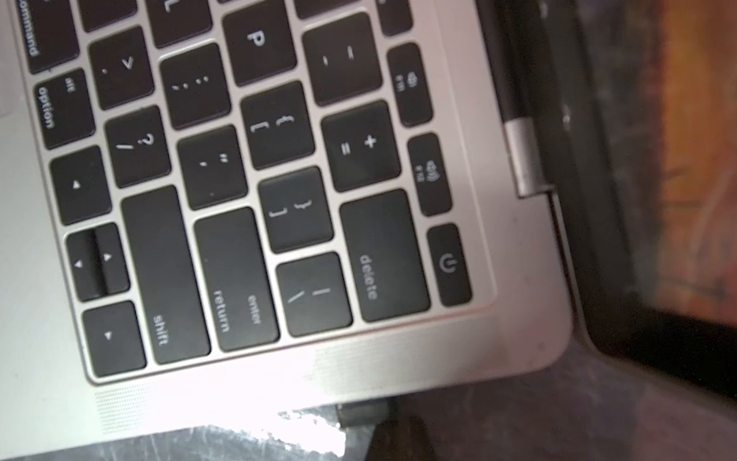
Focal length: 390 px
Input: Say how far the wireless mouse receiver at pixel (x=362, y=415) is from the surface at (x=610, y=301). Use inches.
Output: Around 2.5 in, point to point.
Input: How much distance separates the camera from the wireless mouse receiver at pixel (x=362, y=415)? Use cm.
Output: About 9.9 cm from the camera.
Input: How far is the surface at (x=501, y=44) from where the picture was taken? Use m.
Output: 0.079 m from the camera.
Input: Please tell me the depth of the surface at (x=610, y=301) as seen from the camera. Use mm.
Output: Looks like 69 mm.
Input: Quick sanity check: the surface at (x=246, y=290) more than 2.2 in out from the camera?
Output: Yes
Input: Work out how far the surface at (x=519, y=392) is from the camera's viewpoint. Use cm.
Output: It's about 9.2 cm away.
